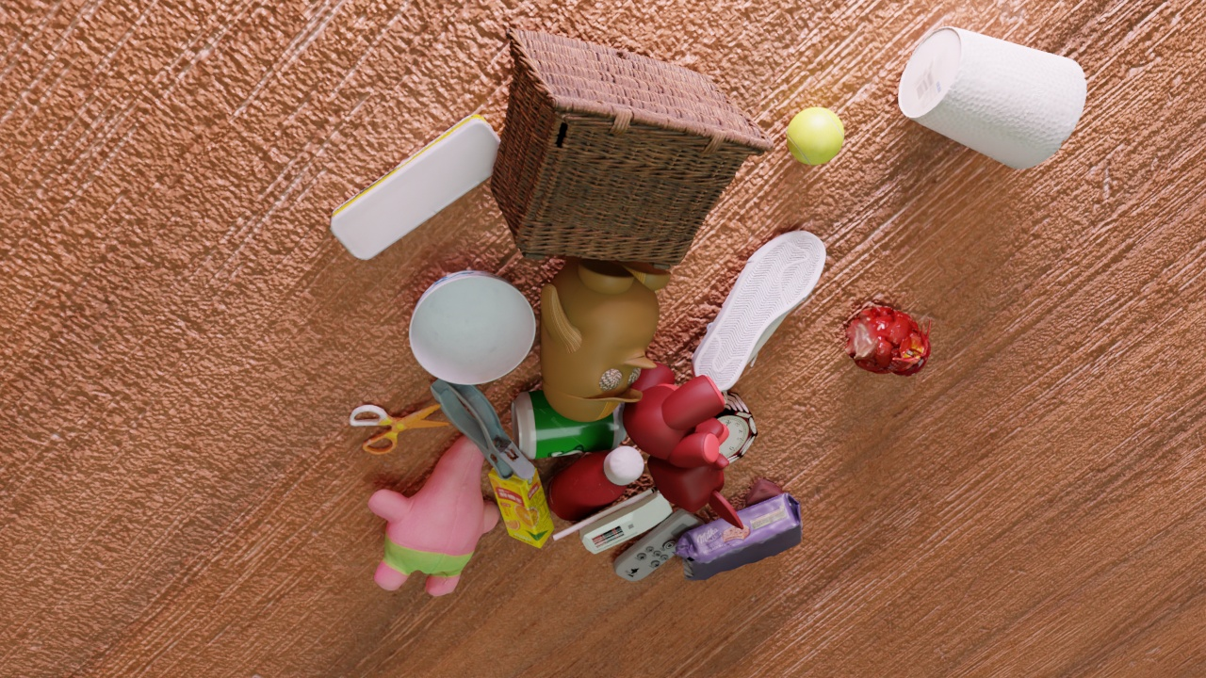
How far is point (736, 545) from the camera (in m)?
1.295
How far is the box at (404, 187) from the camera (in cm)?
94.4
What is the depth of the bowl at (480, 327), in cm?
101.5
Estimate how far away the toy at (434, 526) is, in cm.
115.7
